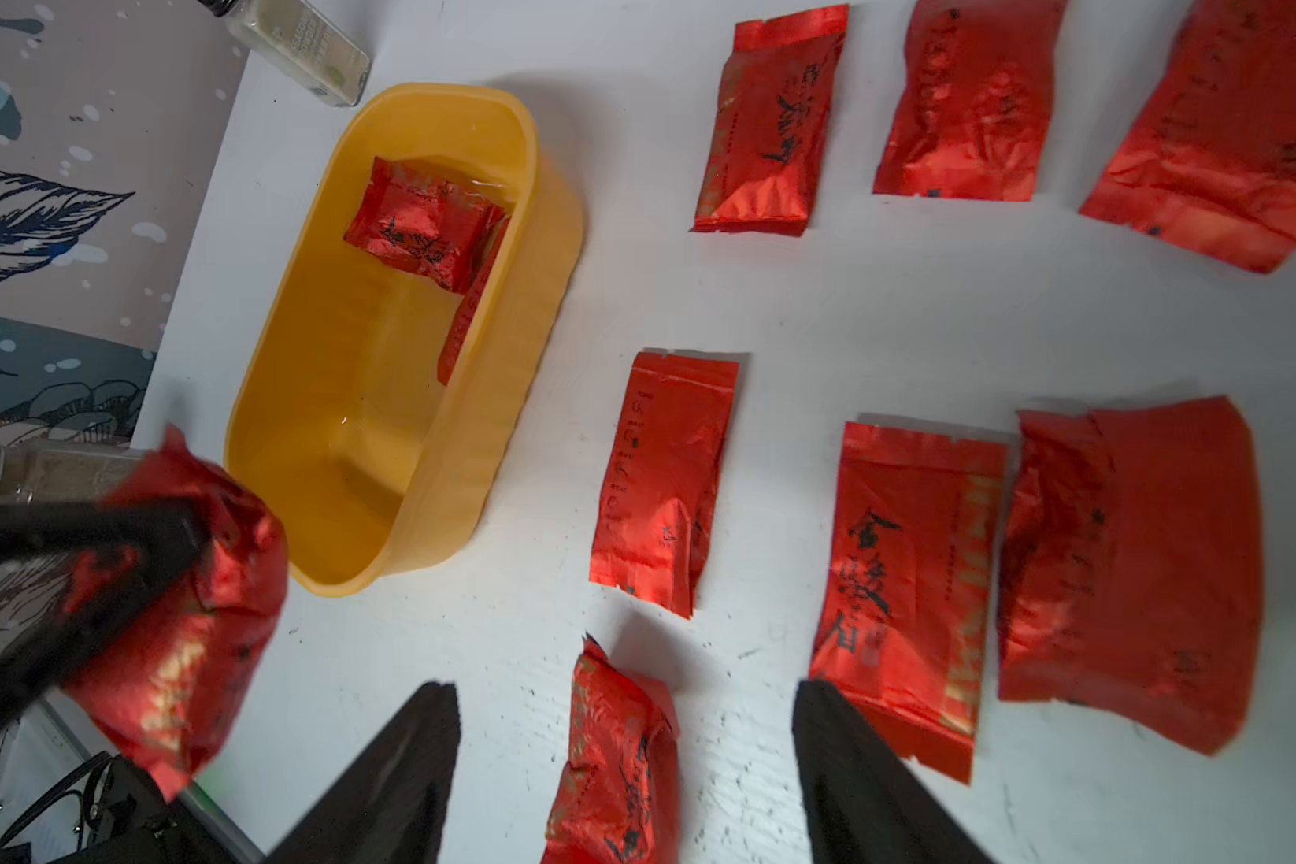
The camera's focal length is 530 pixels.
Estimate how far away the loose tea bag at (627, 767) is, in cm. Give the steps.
Real size ≈ 4.8 cm
Edge pixels: (567, 757), (679, 776)
Size in pixels = √((679 - 567)² + (776 - 757)²) = 114 px
Distance = focal length × real size / size in pixels = 530 × 4.8 / 114 = 22.3 cm
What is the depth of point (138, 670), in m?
0.140
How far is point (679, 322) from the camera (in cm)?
26.4
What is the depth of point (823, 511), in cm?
21.9
